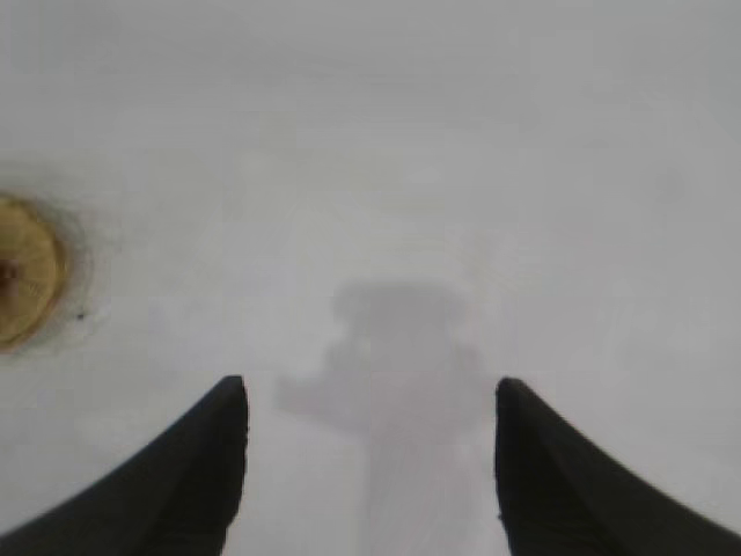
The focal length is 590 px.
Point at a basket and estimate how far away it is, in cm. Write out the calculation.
Pixel: (27, 284)
Endpoints: (36, 205), (36, 331)
Size in the image = 331 − 205 = 126 px
Real size ≈ 9.3 cm
Distance from the camera = focal length × real size ÷ size in the image = 590 × 9.3 ÷ 126 = 43.5 cm
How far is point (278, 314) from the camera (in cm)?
42.9
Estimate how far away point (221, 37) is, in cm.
45.8
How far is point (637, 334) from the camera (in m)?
0.425
